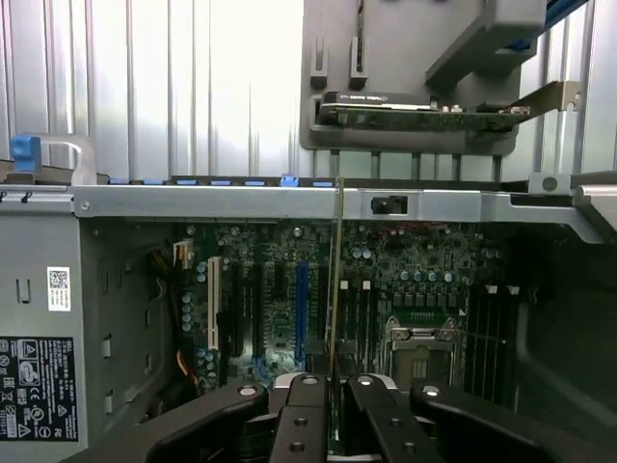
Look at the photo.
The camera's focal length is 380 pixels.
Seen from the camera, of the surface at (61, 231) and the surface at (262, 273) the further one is the surface at (262, 273).
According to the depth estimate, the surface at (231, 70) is 14.2 inches from the camera.
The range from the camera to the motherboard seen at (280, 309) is 14.4 inches.
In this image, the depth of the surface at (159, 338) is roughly 13.2 inches.
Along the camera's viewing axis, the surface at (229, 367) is 14.6 inches out.
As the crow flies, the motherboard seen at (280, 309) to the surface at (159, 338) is 4.4 inches.
